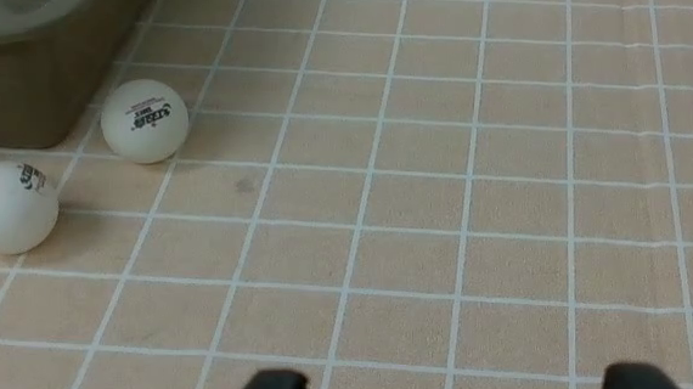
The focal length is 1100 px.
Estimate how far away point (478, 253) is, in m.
0.484
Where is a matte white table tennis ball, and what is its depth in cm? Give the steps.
Location: (145, 120)
Edge pixels: (102, 107), (185, 134)
Apparent size = sqrt((185 - 102)**2 + (134 - 107)**2) = 87 px
Physical size ~ 4.0 cm
Distance = focal length * physical size / apparent size = 1100 * 4.0 / 87 = 50.6 cm
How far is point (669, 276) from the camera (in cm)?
47.2
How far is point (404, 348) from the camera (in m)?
0.443
